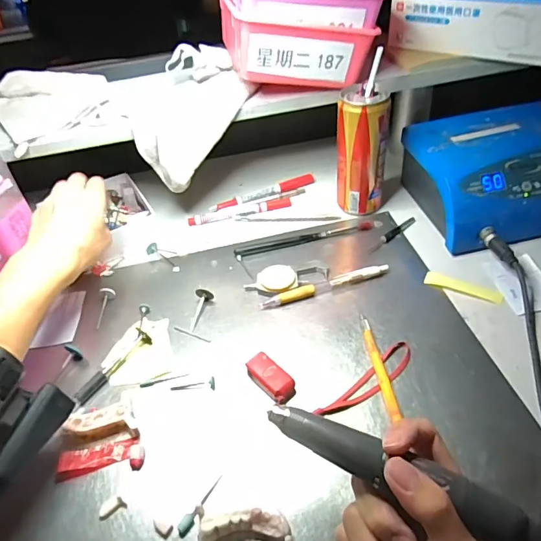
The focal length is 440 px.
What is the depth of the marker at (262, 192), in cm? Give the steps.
Edges: (210, 209), (314, 177)
True size across the view ≈ 15.1 cm
Size in the image = √((314 − 210)² + (209 − 177)²) = 109 px
Depth = focal length × true size / size in the image = 440 × 15.1 / 109 = 61.0 cm
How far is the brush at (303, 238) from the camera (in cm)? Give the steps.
Edges: (234, 254), (373, 223)
True size across the view ≈ 17.0 cm
Size in the image = √((373 − 234)² + (254 − 223)²) = 142 px
Depth = focal length × true size / size in the image = 440 × 17.0 / 142 = 52.7 cm
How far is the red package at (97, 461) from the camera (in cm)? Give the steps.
Edges: (57, 465), (138, 443)
True size across the view ≈ 6.5 cm
Size in the image = √((138 − 57)² + (465 − 443)²) = 84 px
Depth = focal length × true size / size in the image = 440 × 6.5 / 84 = 34.0 cm
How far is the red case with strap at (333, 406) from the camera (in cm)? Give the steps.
Edges: (247, 371), (410, 359)
True size across the view ≈ 14.0 cm
Size in the image = √((410 − 247)² + (371 − 359)²) = 163 px
Depth = focal length × true size / size in the image = 440 × 14.0 / 163 = 37.8 cm
